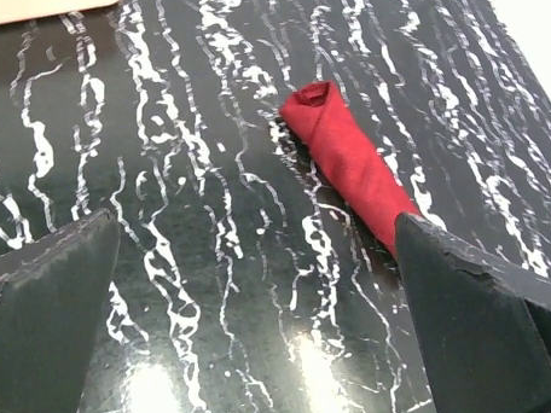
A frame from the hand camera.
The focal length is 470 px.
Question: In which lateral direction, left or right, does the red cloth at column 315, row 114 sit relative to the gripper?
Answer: right

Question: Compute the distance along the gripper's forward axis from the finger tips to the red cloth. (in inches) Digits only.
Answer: 11.2

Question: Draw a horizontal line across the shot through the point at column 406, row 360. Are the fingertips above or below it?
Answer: above

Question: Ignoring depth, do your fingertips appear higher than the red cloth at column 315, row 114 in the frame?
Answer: no

